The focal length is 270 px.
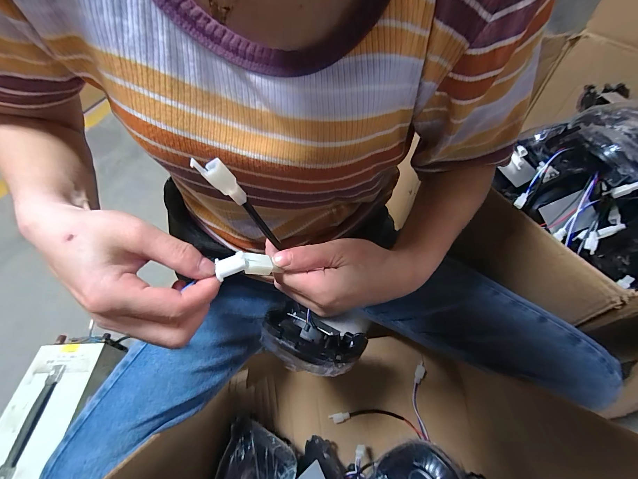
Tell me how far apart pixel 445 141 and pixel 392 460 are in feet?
1.583

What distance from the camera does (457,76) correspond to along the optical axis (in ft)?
0.615

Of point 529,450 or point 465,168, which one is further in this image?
point 529,450

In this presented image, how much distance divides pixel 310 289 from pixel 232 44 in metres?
0.163

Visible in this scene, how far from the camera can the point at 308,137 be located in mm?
186

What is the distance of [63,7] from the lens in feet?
0.534

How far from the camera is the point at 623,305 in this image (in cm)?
27.1

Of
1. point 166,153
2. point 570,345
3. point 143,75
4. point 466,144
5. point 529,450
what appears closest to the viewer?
point 143,75

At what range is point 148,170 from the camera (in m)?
0.747

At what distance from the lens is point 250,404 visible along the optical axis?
0.477m

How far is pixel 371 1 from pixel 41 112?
30.0 cm

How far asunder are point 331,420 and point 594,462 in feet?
1.177

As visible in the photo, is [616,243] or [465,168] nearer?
[465,168]

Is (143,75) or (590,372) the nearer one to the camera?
(143,75)

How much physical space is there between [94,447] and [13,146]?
280 millimetres

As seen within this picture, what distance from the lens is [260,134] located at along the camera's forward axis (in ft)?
0.633

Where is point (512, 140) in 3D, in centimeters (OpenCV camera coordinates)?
(18.2, -9.3, 25.4)

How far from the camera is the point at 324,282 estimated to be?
7.57 inches

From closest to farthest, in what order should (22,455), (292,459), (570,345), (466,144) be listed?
(466,144) < (570,345) < (292,459) < (22,455)

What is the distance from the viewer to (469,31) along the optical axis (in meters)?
0.168

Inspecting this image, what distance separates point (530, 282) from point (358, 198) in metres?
0.280

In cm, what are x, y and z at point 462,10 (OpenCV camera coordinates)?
(8.6, -13.7, 16.3)

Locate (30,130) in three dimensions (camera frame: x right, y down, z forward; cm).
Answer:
(-24.5, -9.2, 22.9)
